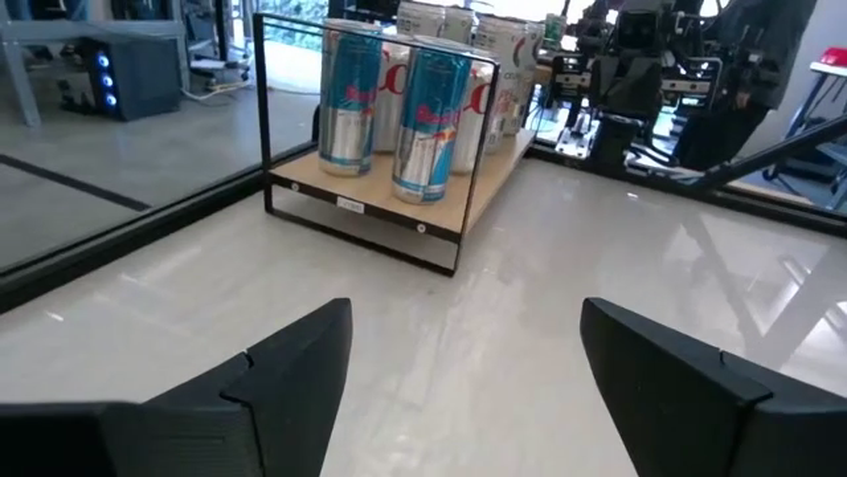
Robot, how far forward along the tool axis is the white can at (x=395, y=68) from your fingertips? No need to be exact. I'd say 0.33 meters.
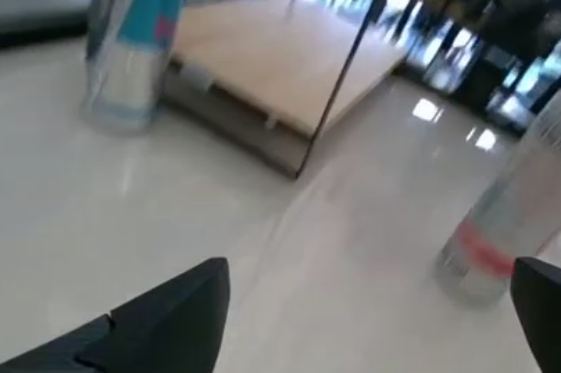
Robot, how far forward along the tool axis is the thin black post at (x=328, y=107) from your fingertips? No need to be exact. I'd say 0.29 meters.
